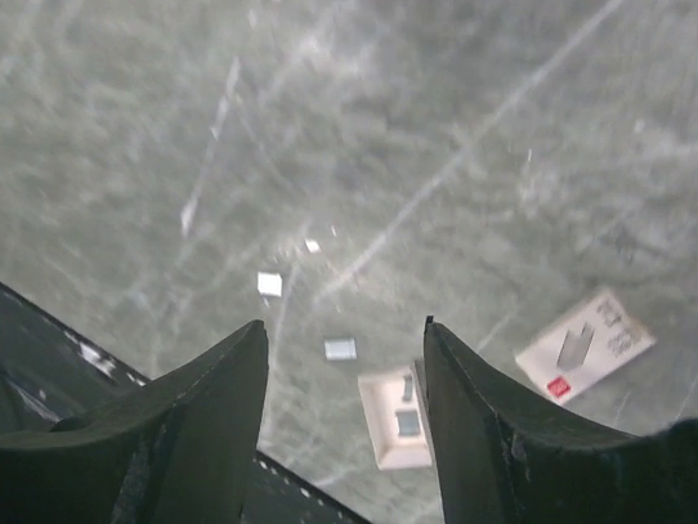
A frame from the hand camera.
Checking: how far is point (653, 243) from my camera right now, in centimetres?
22.5 centimetres.
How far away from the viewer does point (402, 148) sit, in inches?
10.4 inches.
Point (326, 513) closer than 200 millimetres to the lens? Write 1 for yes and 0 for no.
0
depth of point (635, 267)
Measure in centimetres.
22.9 centimetres.
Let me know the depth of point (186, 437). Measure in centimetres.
8.0 centimetres.
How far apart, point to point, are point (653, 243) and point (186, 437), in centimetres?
22.2 centimetres.
